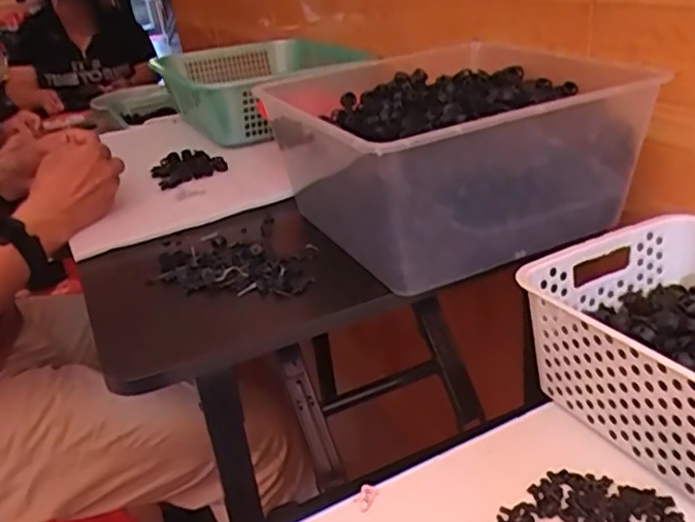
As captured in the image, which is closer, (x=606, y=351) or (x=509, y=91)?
(x=606, y=351)

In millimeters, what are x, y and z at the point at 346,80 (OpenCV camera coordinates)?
(-1, -213, 791)

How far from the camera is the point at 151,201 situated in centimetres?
87.0

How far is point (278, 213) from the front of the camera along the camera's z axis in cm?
77.6

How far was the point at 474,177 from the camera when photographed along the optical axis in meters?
0.524

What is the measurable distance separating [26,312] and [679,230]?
2.952ft

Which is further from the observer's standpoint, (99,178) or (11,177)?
(11,177)

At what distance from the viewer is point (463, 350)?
851mm

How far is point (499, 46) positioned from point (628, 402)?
46.8 centimetres

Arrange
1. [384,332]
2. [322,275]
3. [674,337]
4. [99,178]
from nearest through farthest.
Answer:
[674,337], [322,275], [99,178], [384,332]

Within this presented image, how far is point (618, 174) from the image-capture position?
2.035 ft

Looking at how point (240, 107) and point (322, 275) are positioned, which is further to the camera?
point (240, 107)

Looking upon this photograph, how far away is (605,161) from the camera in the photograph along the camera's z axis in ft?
1.993

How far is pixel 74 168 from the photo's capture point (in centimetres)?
75.9

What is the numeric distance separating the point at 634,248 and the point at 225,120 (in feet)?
1.896

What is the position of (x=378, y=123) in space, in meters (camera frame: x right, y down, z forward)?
(0.033, -0.144, 0.699)

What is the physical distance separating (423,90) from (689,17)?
11.10 inches

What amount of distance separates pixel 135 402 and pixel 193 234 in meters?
0.216

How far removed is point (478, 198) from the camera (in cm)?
53.8

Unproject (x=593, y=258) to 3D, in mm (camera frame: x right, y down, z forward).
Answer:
(217, -2, 590)

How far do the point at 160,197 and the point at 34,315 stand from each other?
0.321 m

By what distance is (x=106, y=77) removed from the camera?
2.621 metres

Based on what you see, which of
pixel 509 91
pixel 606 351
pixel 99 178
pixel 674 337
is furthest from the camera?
pixel 99 178
